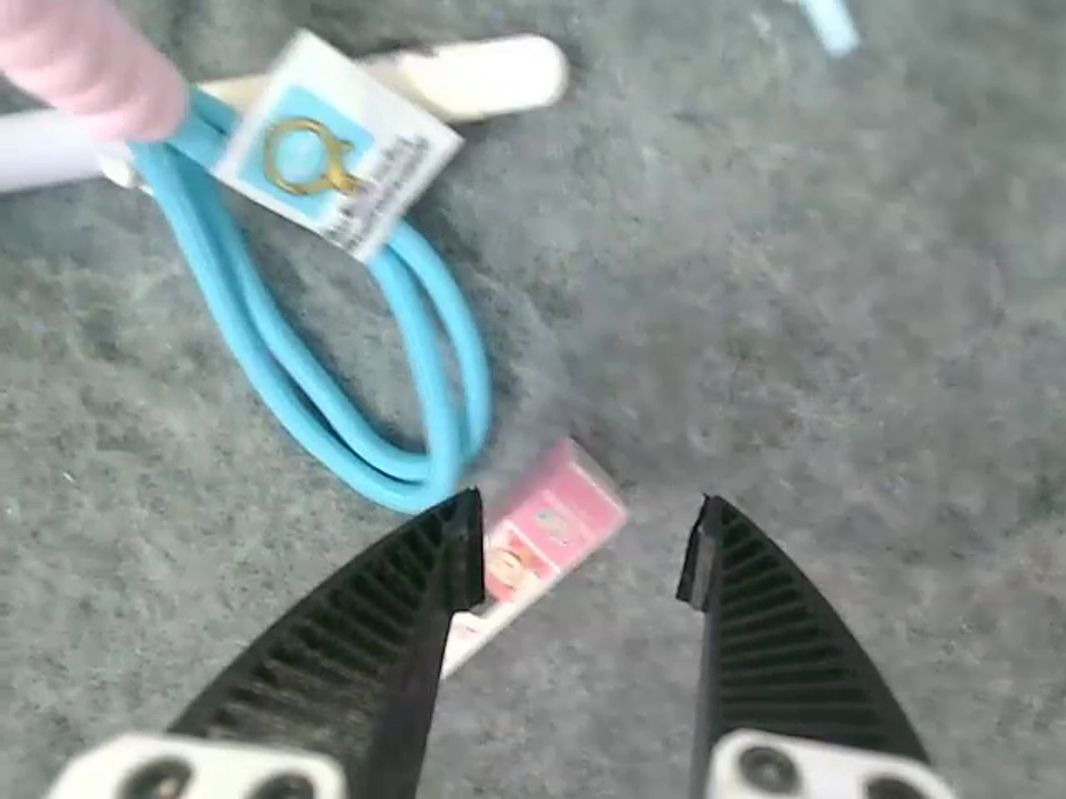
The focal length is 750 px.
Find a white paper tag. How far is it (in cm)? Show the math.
Pixel: (330, 150)
Edges: (291, 218), (380, 85)
Size in the image = sqrt((380 - 291)**2 + (218 - 85)**2) = 160 px
True size ~ 2.7 cm
Distance from the camera = focal length * true size / size in the image = 750 * 2.7 / 160 = 12.7 cm
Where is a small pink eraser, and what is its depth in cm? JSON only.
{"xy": [563, 508], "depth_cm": 14.2}
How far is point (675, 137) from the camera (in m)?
0.139
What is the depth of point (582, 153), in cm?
14.0
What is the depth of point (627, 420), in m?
0.153
